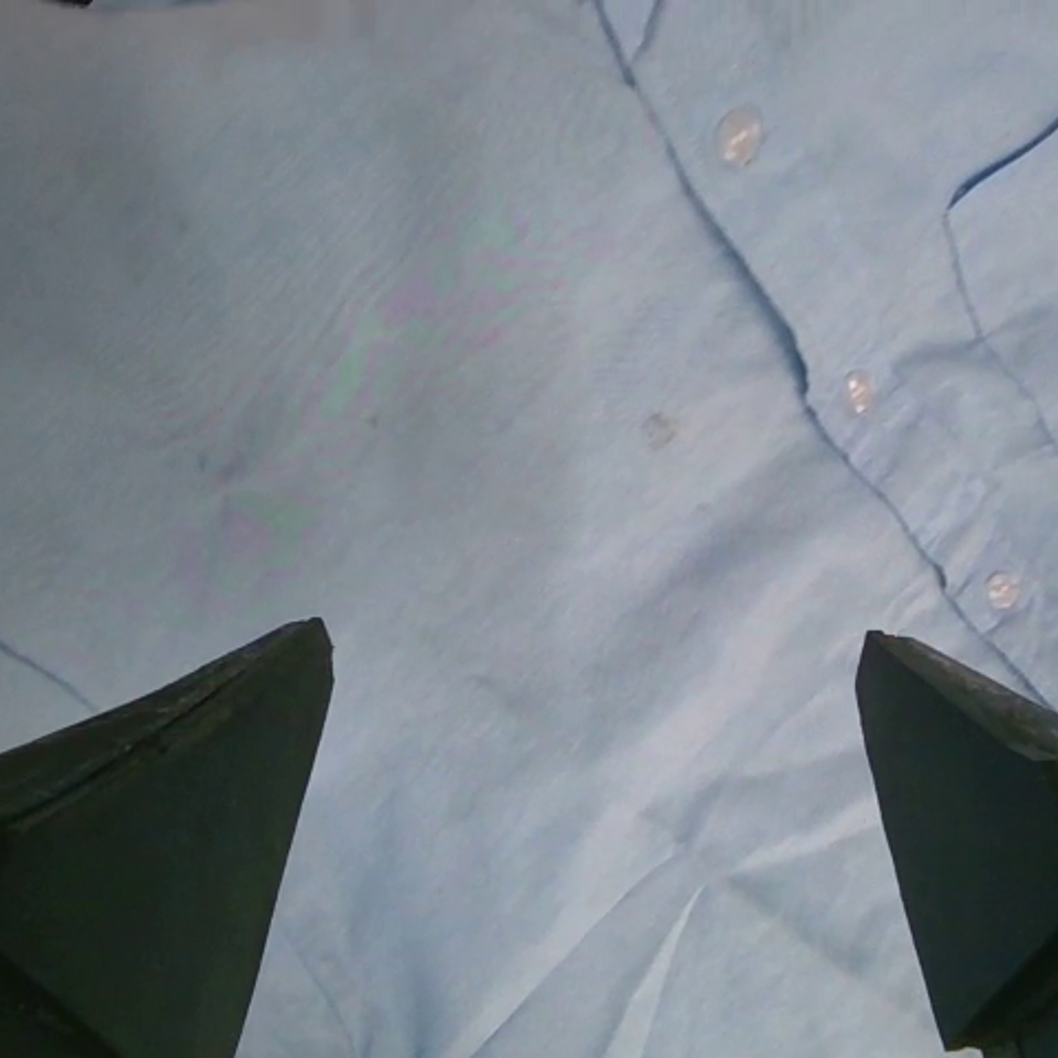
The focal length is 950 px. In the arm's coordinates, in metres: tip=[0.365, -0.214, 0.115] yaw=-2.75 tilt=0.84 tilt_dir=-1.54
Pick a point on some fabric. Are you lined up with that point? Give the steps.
Fabric: at (221, 320)
Spot straight below the gripper: (449, 574)
Offset right in the picture ≈ -0.052 m
Offset up in the picture ≈ 0.062 m
Picture right, in the arm's axes = (cos(yaw), sin(yaw)) = (cos(-2.75), sin(-2.75)) = (-0.924, -0.382)
Picture up, in the arm's axes = (-sin(yaw), cos(yaw)) = (0.382, -0.924)
Move = offset right × picture right + offset up × picture up = -0.052 × (-0.924, -0.382) + 0.062 × (0.382, -0.924) = (0.072, -0.037) m
Target = tip + move = (0.365, -0.214) + (0.072, -0.037) = (0.437, -0.251) m
Length of the move = √(0.072² + (-0.037)²) = 0.081 m
Lined up (within 0.02 m)? 0.081 ≥ 0.02, so no
